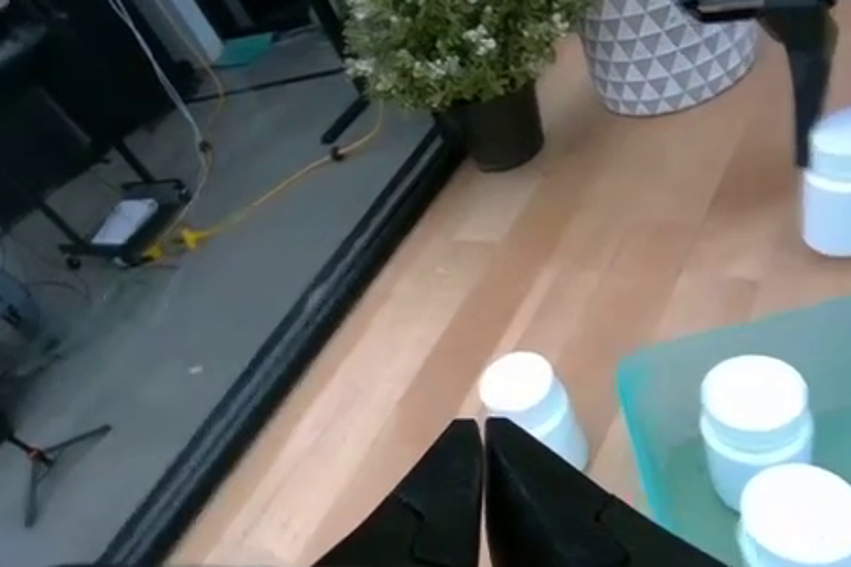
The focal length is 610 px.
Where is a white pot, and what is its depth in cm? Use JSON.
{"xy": [665, 61], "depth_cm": 45.7}
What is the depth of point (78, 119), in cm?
343.9
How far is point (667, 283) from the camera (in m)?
0.377
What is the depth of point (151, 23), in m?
3.922
